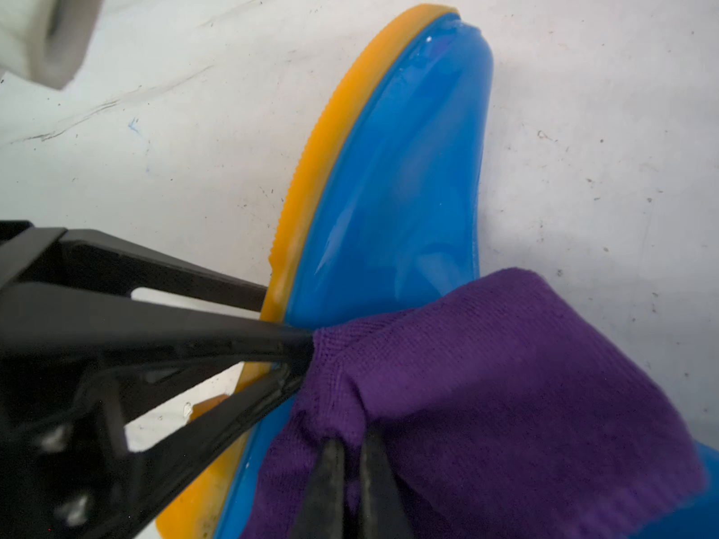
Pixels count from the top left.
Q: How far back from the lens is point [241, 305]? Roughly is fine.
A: 0.12 m
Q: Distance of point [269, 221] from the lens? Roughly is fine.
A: 0.20 m
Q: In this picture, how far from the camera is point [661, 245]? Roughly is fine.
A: 0.14 m
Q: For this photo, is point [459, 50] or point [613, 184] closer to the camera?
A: point [459, 50]
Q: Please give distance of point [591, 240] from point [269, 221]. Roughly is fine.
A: 0.18 m
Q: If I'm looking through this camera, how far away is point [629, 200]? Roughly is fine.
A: 0.15 m
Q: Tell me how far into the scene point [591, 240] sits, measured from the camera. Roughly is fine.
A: 0.15 m
